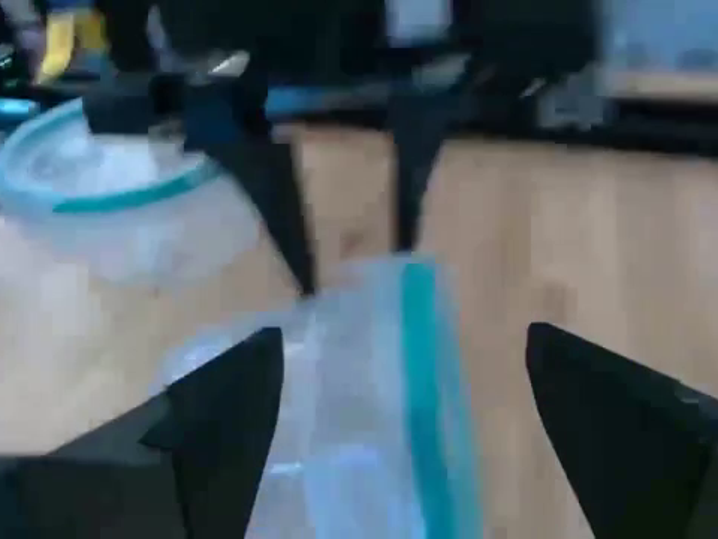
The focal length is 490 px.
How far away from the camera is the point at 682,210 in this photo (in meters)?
0.291

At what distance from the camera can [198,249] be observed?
28.2 cm

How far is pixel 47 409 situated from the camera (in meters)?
0.221

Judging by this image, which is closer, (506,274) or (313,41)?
(313,41)

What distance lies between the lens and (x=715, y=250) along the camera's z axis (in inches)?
10.28

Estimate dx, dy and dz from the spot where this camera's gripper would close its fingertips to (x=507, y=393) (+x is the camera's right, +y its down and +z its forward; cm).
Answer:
(5.3, 3.4, 9.8)

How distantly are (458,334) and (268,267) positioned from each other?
0.392ft

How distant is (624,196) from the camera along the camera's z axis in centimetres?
30.8

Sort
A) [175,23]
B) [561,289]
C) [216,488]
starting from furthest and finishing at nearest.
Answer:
[561,289], [175,23], [216,488]

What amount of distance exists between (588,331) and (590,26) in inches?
5.21

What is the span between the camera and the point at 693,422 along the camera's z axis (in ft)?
0.207

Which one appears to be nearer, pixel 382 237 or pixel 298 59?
pixel 298 59

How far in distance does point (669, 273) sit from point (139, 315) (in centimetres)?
28.4

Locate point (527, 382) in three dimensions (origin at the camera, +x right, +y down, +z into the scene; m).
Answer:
(0.074, 0.049, 0.211)

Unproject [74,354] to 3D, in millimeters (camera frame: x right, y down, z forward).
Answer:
(-145, 43, 246)

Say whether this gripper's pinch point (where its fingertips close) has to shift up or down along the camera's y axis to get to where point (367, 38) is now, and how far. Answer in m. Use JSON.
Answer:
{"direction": "up", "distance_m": 0.103}

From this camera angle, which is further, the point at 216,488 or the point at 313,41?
the point at 313,41

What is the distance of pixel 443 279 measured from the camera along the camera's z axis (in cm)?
26.6

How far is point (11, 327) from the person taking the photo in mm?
267

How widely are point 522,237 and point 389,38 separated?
0.151 meters

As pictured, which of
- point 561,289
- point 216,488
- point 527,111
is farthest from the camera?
point 527,111

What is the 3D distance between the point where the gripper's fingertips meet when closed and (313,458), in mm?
99

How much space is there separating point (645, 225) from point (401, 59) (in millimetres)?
192

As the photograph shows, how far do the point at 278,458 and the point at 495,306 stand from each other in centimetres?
12.7

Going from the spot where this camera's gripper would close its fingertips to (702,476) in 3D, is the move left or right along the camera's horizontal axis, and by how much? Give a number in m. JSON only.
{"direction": "right", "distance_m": 0.030}

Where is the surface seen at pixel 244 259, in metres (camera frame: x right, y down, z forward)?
(-0.069, -0.006, 0.295)

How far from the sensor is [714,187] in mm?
306
